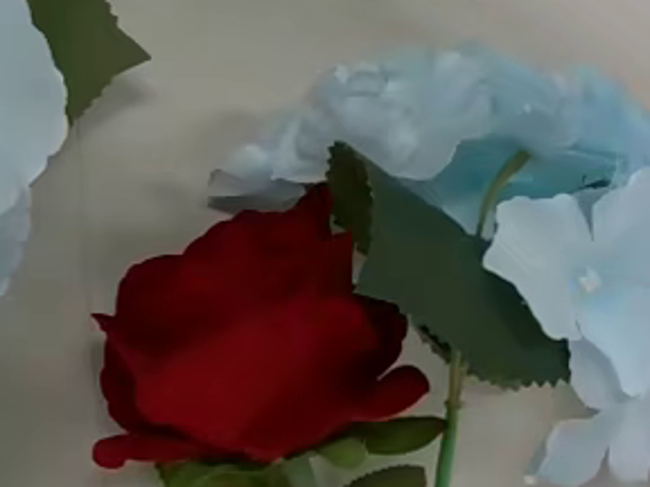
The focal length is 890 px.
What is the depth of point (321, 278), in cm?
22.0
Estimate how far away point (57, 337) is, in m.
0.257
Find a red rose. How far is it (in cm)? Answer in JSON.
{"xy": [253, 332], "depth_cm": 20.7}
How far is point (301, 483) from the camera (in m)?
0.256
